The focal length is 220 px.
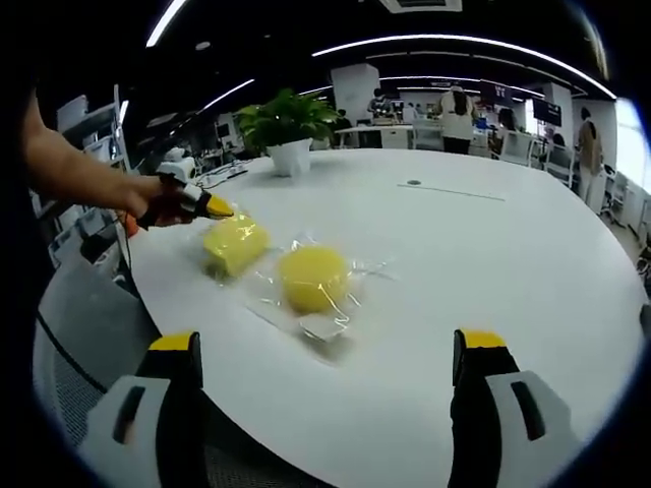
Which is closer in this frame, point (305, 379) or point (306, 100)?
point (305, 379)

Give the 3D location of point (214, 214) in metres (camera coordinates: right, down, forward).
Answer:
(-0.193, -0.045, 0.331)

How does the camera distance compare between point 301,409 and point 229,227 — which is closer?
point 301,409

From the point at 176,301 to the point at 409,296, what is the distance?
33.1cm

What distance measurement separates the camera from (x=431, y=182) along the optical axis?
523 millimetres

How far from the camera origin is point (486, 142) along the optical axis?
2.10 meters

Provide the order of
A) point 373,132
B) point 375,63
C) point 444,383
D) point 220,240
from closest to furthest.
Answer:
point 444,383
point 220,240
point 373,132
point 375,63

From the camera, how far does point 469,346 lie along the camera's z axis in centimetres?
7.3

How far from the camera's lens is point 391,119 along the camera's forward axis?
3.48 metres

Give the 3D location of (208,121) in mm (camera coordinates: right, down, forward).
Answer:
(-3305, -3309, 4638)

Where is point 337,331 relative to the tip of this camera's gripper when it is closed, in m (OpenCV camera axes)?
(-0.002, 0.029, 0.058)

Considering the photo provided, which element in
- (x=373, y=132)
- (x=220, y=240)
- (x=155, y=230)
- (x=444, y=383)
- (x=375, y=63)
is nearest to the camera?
(x=444, y=383)

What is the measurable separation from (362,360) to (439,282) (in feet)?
0.44

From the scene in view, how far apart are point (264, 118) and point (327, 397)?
0.77 metres

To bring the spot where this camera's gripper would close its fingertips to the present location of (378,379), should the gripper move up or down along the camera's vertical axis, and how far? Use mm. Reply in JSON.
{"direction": "down", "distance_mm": 62}

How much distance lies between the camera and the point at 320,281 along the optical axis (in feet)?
0.70

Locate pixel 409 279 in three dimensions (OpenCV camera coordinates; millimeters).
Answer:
(101, 48, 247)

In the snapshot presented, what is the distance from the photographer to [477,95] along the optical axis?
12.822 feet

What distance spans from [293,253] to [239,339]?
4.79 inches

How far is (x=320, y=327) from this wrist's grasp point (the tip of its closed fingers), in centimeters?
7.6

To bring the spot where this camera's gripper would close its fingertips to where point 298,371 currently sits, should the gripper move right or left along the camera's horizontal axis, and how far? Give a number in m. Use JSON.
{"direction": "left", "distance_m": 0.037}

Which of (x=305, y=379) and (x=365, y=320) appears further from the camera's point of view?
(x=365, y=320)

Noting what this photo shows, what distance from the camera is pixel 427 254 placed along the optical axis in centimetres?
27.9

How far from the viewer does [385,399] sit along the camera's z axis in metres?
0.13

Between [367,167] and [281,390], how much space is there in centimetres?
72.6

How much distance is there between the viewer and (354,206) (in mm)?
447

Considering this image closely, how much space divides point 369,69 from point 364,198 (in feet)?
19.22
